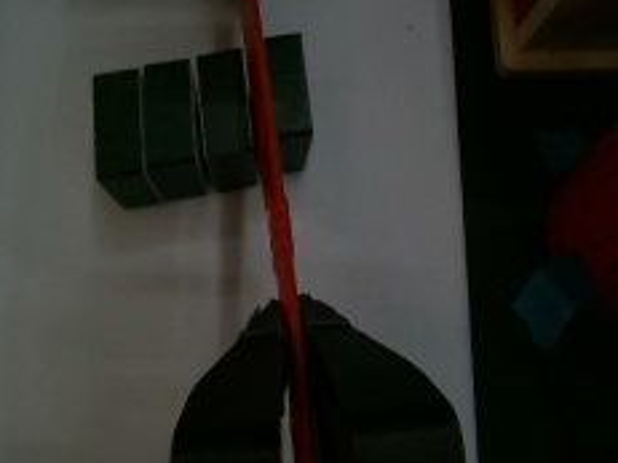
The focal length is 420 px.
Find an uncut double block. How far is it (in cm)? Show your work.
Location: (119, 169)
Edge pixels: (95, 144), (140, 137)
Span in pixels = sqrt((140 - 95)^2 + (144 - 137)^2) = 46 px
Physical span ≈ 1.8 cm
Depth = focal length * physical span / span in pixels = 420 * 1.8 / 46 = 16.4 cm
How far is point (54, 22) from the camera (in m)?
0.215
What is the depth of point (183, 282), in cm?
19.8
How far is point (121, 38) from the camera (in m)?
0.214
